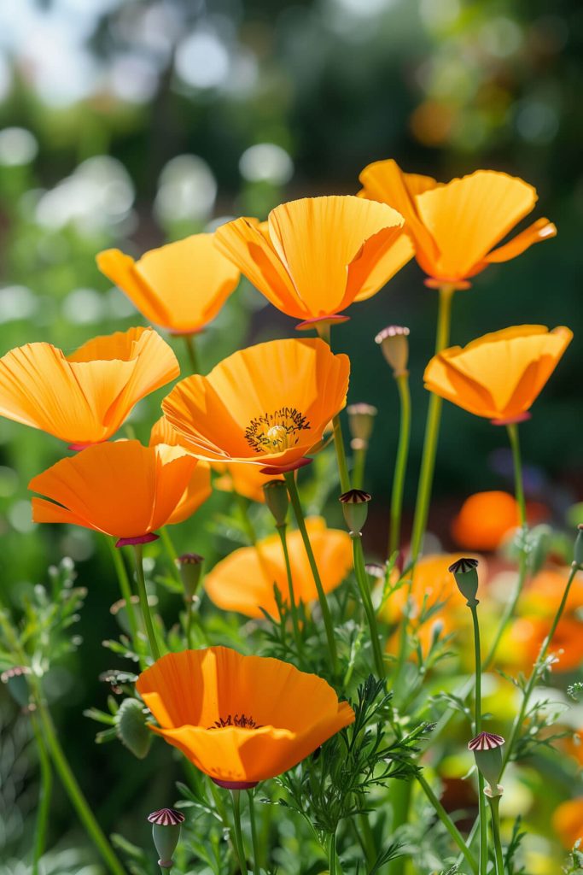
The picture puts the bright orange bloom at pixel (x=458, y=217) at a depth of 18.9 inches.
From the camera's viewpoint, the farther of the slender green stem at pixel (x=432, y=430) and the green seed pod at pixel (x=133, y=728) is the slender green stem.
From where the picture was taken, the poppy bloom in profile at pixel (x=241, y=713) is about 16.4 inches away.
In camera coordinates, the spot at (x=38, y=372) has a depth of 16.8 inches.
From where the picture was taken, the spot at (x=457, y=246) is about 19.1 inches away.
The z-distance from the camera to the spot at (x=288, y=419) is 17.6 inches.
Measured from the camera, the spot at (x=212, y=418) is 17.3 inches away.
